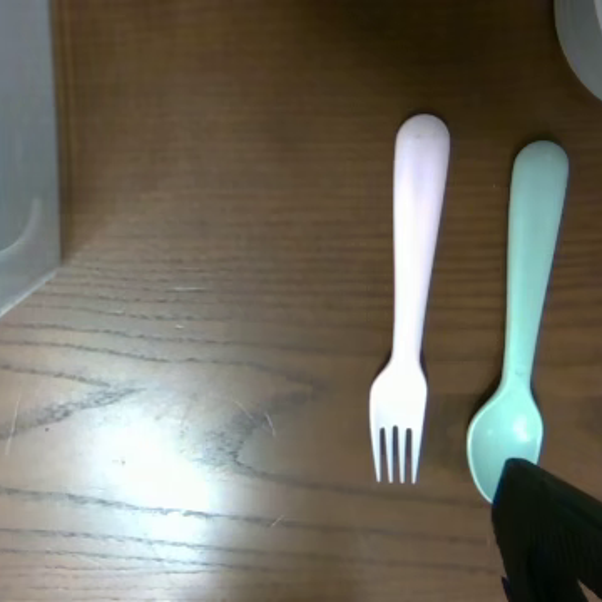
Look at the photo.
On which side, left or right, of the fingers is the pale teal spoon?
right
does the pink utensil handle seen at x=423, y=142 fall within 0.3 meters of gripper tips
Return a boolean.
True
Would the gripper still be short of the pale teal spoon after advancing 0.3 meters in the direction it points? Return a boolean.
False
